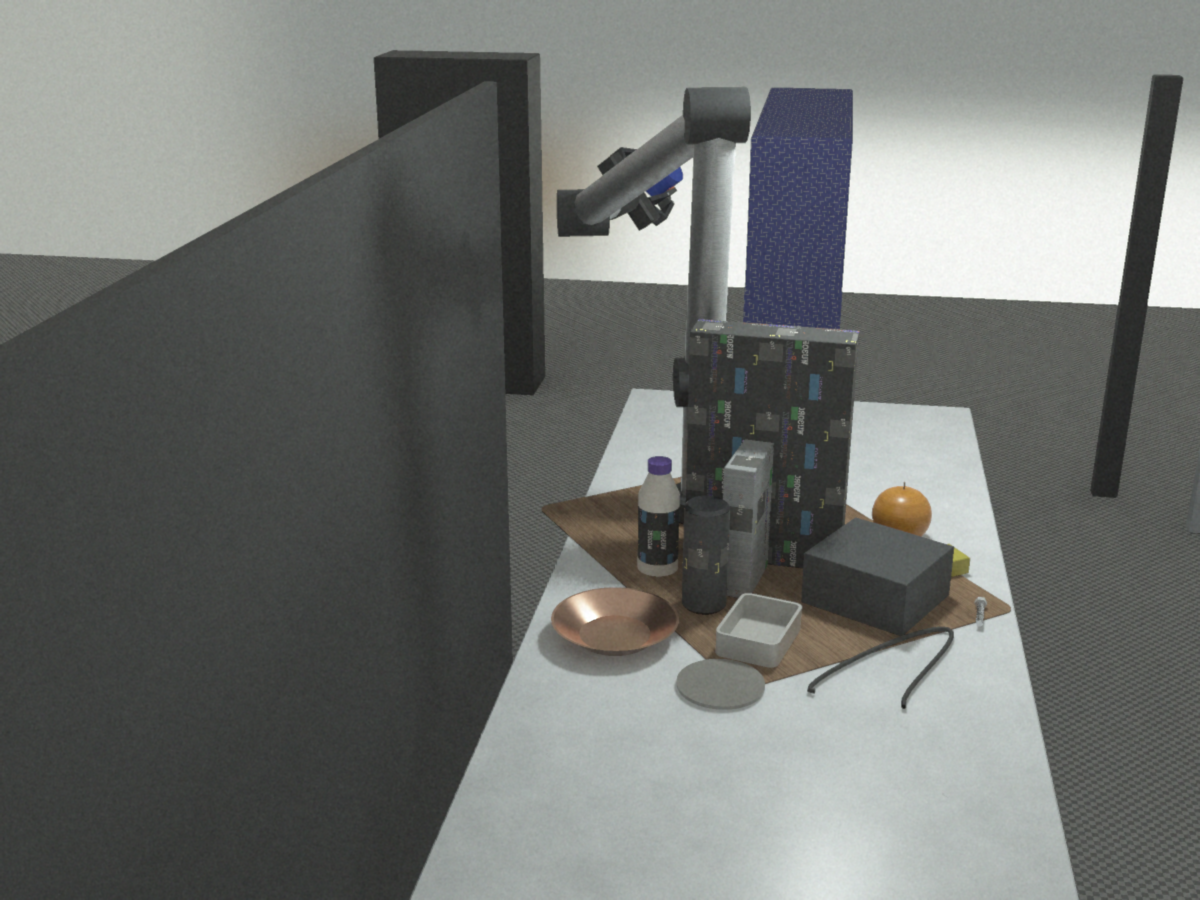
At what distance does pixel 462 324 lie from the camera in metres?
2.089

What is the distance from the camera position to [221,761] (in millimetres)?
1316

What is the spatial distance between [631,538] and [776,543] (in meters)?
0.198

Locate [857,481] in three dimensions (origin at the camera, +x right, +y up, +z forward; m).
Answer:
(0.372, -0.045, 1.984)

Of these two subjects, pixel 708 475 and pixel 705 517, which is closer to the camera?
pixel 705 517

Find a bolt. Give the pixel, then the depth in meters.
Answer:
(980, 610), 1.608 meters

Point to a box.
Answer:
(748,514)

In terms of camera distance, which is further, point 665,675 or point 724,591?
point 724,591

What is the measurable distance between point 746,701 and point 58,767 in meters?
0.696

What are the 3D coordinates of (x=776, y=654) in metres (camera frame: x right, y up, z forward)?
(0.193, -0.224, 1.506)

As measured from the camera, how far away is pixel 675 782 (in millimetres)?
1321

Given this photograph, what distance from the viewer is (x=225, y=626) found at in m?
1.305

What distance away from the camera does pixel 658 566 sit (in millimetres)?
1703

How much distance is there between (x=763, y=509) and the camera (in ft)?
5.458

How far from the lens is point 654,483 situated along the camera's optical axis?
5.484 feet

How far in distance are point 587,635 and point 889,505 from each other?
454 mm

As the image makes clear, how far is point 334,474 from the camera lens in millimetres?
1575

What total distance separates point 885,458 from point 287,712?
999 millimetres

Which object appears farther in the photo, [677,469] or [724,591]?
[677,469]
